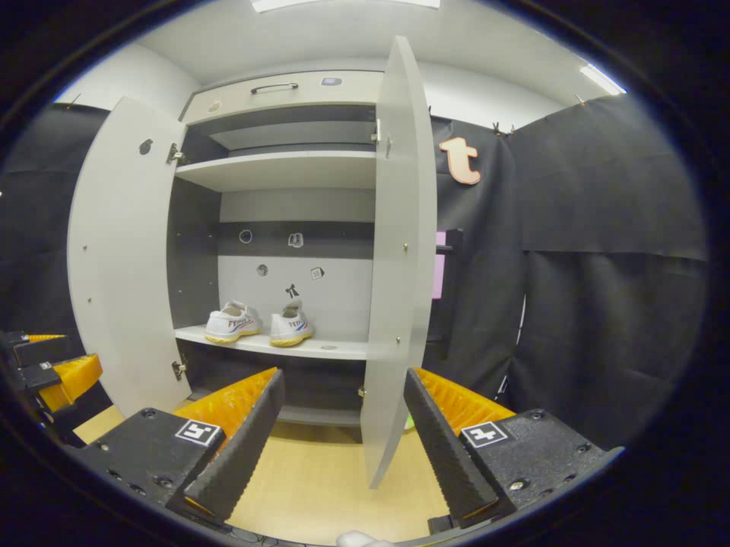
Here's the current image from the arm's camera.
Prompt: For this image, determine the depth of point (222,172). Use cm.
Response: 46.7 cm

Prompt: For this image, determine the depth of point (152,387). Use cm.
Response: 31.0 cm

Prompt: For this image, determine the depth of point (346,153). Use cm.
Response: 43.1 cm

